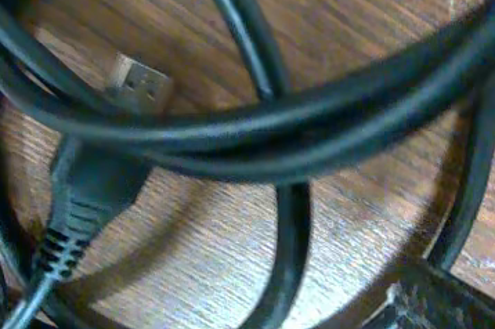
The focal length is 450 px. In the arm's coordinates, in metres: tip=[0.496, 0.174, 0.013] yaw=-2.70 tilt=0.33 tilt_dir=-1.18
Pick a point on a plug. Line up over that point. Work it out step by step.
Plug: at (98, 176)
Going straight down, the gripper lands at: (201, 245)
Offset right in the image ~ -0.022 m
Offset up in the image ~ 0.021 m
Image right, in the arm's axes = (cos(yaw), sin(yaw)) = (cos(-2.70), sin(-2.70)) = (-0.904, -0.427)
Image up, in the arm's axes = (-sin(yaw), cos(yaw)) = (0.427, -0.904)
Move = offset right * image right + offset up * image up = -0.022 * (-0.904, -0.427) + 0.021 * (0.427, -0.904) = (0.029, -0.010) m
Target = tip + move = (0.496, 0.174) + (0.029, -0.010) = (0.525, 0.164) m
Length of the move = sqrt(0.029**2 + (-0.010)**2) = 0.031 m
Lined up before moving (within 0.02 m)? 0.031 >= 0.02, so no
